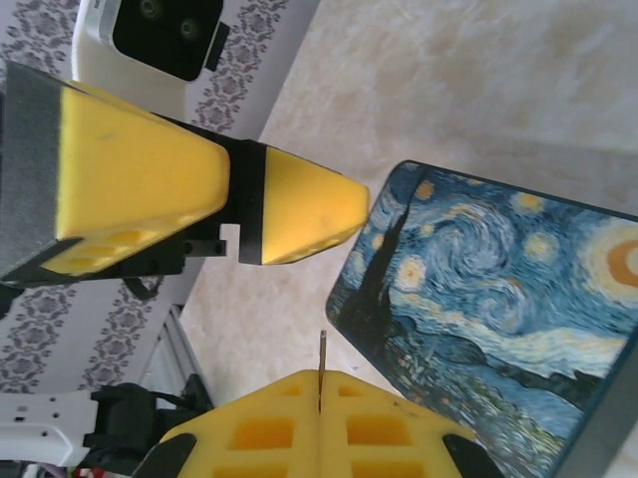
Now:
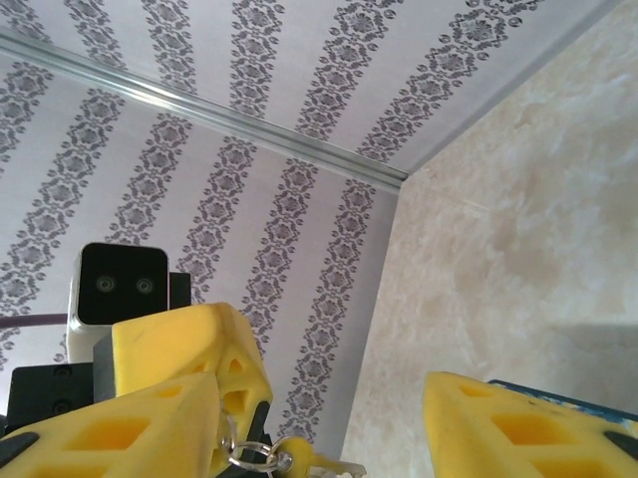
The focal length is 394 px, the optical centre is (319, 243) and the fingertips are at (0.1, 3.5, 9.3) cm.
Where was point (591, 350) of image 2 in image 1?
[487, 156]
